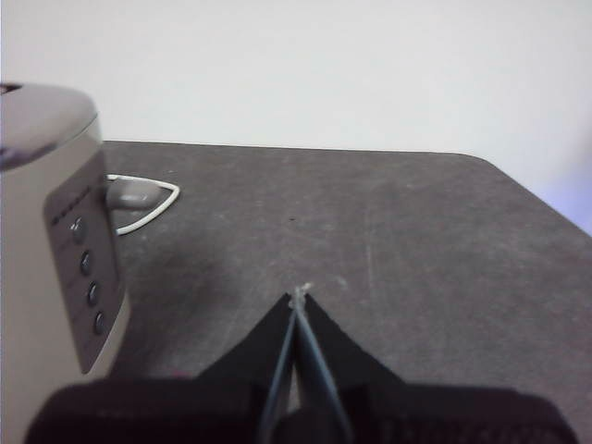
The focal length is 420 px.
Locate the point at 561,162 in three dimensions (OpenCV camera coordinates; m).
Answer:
(0.495, -0.112, 0.803)

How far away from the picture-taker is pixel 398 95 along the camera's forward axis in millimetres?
733

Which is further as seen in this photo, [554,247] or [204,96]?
[204,96]

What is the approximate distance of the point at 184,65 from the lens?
68.9 cm

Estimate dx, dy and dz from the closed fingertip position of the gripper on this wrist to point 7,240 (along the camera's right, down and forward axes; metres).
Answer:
(-0.122, -0.018, 0.039)

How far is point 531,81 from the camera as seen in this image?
2.383ft

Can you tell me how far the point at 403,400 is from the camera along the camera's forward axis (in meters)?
0.056

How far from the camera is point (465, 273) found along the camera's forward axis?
1.422ft

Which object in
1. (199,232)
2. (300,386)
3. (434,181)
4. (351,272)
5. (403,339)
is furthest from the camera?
(434,181)

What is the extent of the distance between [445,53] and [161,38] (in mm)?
464

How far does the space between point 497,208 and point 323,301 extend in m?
0.339

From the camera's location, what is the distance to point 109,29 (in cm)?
65.6

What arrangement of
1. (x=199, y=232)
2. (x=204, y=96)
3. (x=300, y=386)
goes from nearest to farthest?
1. (x=300, y=386)
2. (x=199, y=232)
3. (x=204, y=96)

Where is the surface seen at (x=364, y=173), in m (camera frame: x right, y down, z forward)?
(0.100, -0.077, 0.677)

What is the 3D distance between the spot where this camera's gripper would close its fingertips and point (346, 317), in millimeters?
236

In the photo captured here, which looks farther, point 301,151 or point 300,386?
point 301,151

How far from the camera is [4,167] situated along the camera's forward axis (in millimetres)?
166

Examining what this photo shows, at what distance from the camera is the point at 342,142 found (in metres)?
0.773

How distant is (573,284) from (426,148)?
0.413 metres

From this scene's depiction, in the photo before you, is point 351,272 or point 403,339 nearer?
point 403,339

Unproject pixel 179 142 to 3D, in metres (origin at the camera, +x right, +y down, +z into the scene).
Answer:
(-0.223, -0.141, 0.755)

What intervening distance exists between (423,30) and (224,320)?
579mm

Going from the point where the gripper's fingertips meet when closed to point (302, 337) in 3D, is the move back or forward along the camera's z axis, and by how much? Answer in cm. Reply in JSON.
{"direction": "back", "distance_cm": 2.6}

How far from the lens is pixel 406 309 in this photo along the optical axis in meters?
0.375

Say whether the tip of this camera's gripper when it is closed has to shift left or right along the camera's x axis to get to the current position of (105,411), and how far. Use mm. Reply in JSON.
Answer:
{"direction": "left", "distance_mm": 25}

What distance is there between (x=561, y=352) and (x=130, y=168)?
1.899 feet

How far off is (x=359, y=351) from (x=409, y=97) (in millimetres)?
710
